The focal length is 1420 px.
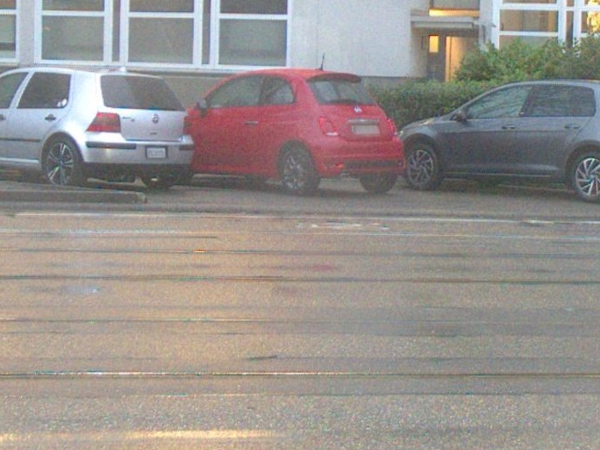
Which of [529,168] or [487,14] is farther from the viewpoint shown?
[487,14]

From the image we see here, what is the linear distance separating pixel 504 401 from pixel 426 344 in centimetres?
127

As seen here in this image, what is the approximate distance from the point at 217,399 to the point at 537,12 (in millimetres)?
28247

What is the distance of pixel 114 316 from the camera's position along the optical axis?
8485 mm

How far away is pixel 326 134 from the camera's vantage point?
17006 mm

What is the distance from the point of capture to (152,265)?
10.7 metres

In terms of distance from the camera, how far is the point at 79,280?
10018 millimetres

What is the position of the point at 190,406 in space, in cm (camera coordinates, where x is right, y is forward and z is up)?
(-48, 639, -77)

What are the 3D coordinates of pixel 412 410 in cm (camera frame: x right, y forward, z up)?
(50, 634, -79)

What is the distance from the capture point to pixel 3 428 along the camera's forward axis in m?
6.05

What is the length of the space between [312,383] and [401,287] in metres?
2.90

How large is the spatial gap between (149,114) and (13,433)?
1089 centimetres

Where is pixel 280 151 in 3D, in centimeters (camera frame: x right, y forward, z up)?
(-24, 1735, 86)

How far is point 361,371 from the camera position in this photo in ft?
23.6

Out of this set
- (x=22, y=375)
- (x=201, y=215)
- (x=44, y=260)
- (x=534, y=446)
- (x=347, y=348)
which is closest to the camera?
(x=534, y=446)

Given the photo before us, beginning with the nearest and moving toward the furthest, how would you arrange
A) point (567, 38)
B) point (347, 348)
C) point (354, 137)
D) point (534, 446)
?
point (534, 446)
point (347, 348)
point (354, 137)
point (567, 38)

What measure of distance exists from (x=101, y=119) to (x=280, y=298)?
7789 mm

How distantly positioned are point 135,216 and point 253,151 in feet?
11.3

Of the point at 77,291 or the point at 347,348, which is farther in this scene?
the point at 77,291

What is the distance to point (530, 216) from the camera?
15667 millimetres

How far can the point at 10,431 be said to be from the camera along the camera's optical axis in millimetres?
6025

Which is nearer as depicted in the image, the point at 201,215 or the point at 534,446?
the point at 534,446

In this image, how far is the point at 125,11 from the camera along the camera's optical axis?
1030 inches
